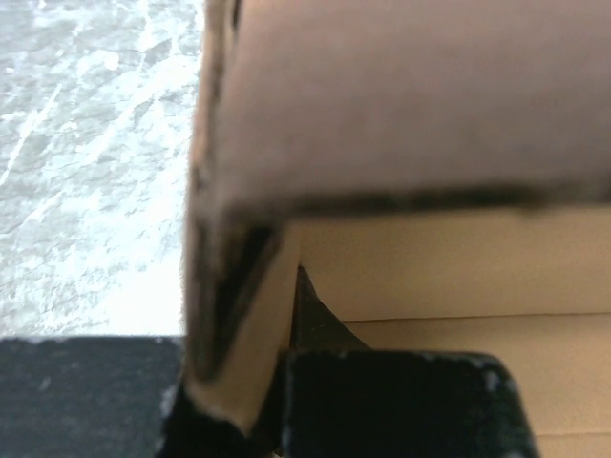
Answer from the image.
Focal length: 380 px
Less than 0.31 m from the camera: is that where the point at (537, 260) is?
Yes
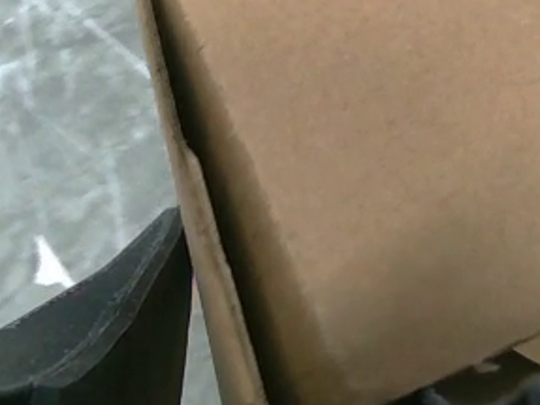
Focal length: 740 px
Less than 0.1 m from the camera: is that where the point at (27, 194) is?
No
